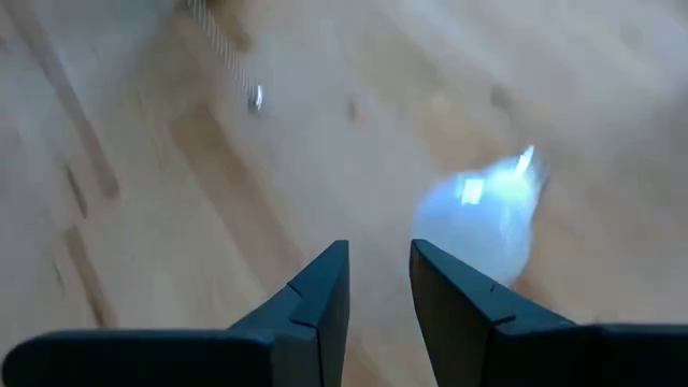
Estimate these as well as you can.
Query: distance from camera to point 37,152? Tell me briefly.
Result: 23.7 centimeters from the camera.
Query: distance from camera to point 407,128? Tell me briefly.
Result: 23.3 centimeters from the camera.
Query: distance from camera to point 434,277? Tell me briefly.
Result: 8.2 centimeters from the camera.
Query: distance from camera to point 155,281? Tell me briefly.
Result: 20.3 centimeters from the camera.
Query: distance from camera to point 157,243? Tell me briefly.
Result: 21.1 centimeters from the camera.
